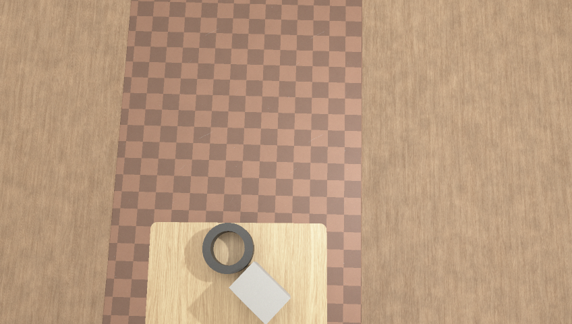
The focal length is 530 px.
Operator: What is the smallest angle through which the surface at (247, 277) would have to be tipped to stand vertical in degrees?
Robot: about 90°
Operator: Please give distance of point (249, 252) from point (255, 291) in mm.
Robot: about 101 mm
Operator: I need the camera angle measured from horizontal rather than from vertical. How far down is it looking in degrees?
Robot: about 79°
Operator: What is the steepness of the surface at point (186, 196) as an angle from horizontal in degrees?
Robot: about 0°
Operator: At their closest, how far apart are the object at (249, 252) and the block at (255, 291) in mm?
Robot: about 8 mm
